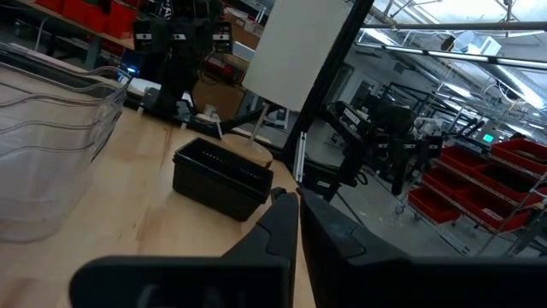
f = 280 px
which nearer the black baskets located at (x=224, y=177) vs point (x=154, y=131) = the black baskets located at (x=224, y=177)
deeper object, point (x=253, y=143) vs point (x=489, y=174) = point (x=489, y=174)
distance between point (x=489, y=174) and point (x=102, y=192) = 324.2cm
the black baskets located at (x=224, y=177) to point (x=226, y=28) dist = 29.2cm
